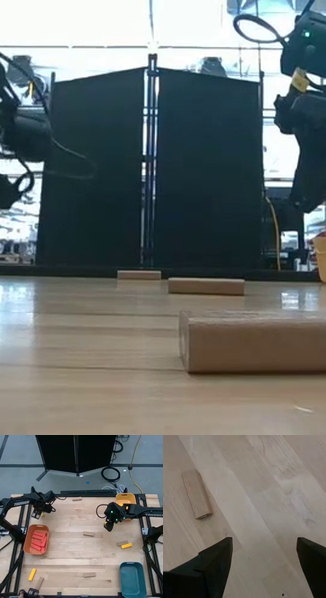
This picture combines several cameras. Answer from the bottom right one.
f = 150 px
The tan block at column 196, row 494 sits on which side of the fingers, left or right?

My answer: left.

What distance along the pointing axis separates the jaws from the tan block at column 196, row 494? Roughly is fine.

123 mm from the fingertips.

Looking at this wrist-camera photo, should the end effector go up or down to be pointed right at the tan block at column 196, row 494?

Direction: up.

